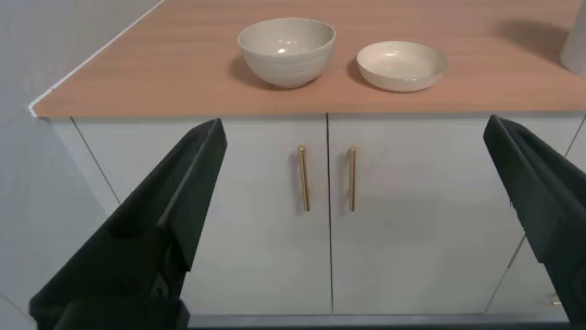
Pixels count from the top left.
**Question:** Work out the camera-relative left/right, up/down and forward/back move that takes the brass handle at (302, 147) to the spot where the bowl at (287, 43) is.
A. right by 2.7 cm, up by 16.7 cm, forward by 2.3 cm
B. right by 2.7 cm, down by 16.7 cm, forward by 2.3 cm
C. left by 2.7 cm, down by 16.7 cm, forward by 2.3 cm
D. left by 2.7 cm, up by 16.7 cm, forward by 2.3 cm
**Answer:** D

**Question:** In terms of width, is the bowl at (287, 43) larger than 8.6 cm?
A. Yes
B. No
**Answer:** A

